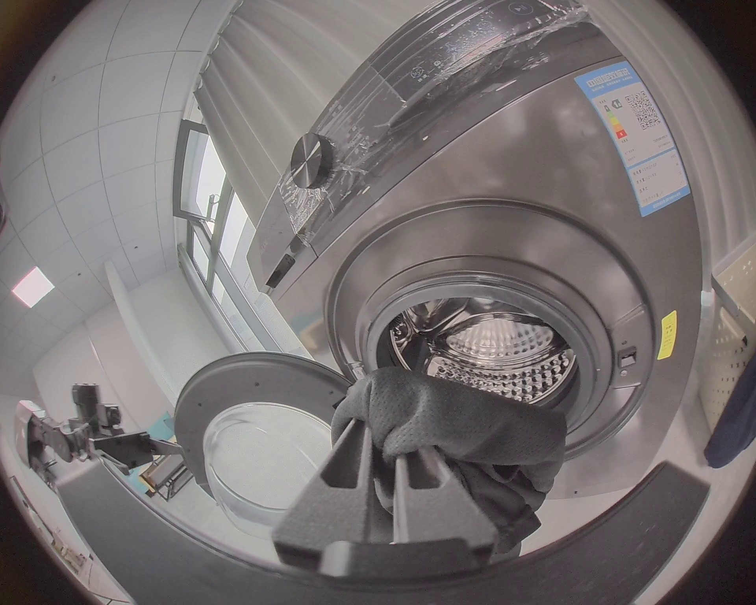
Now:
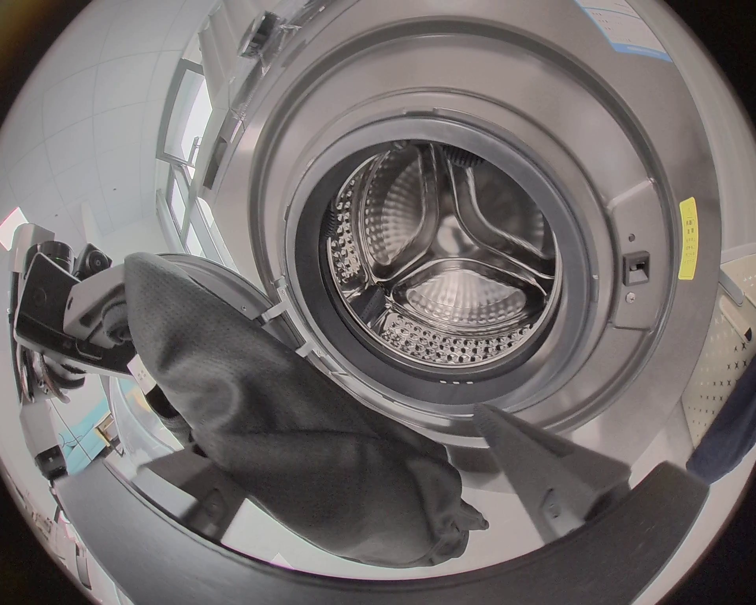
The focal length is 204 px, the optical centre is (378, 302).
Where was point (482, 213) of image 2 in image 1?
hidden
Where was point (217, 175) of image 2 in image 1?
[283, 280]
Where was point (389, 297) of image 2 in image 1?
[431, 344]
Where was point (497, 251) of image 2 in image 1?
hidden
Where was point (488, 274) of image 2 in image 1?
[519, 320]
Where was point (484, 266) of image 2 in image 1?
[514, 312]
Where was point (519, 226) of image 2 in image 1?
hidden
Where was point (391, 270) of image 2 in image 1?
[431, 323]
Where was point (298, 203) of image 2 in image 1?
[380, 321]
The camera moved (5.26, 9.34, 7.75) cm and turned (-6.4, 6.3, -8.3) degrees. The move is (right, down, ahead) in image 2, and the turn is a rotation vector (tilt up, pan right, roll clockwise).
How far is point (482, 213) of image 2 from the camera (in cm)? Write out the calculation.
Same point in image 1: hidden, so can't triangulate
Estimated depth ≈ 34.6 cm
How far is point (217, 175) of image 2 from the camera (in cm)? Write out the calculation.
Same point in image 1: (283, 280)
Lens distortion: too large to triangulate
Estimated depth ≈ 22.6 cm
